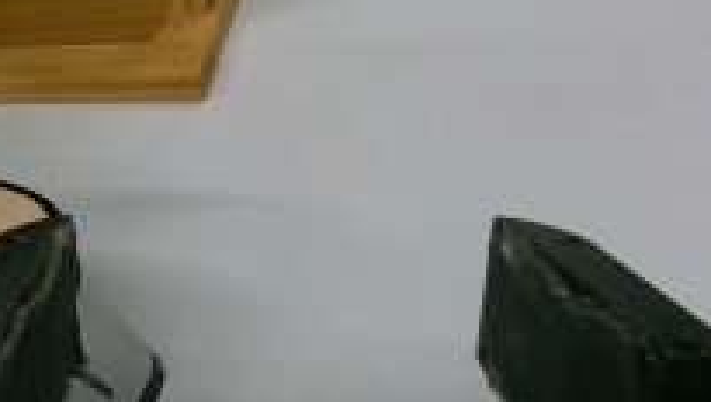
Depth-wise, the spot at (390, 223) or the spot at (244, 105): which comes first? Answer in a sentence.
The spot at (390, 223) is closer.
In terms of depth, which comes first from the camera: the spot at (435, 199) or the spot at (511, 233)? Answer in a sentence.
The spot at (511, 233) is closer to the camera.
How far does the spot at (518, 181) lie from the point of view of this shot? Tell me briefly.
Approximately 19.9cm.
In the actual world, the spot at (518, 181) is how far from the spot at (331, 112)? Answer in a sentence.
They're about 5.7cm apart.
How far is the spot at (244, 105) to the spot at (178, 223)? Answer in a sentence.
I'd say 5.0cm.
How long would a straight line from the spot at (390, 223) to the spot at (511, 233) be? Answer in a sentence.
That's roughly 9.2cm.
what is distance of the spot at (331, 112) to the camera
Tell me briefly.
22.2cm or so.
